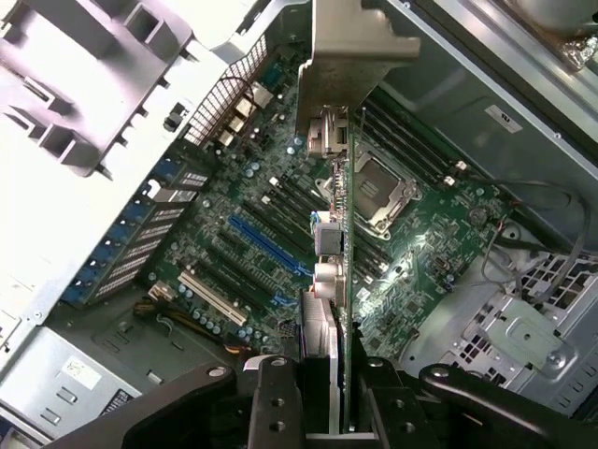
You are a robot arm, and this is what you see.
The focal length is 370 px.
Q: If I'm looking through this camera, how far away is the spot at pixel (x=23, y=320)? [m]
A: 0.26
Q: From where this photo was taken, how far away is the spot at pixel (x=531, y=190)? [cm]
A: 36
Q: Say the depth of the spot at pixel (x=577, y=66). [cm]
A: 42
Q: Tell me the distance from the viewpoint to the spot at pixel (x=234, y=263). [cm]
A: 40
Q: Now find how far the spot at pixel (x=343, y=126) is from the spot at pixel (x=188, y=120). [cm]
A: 16
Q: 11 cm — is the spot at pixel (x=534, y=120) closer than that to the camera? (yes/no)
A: No.
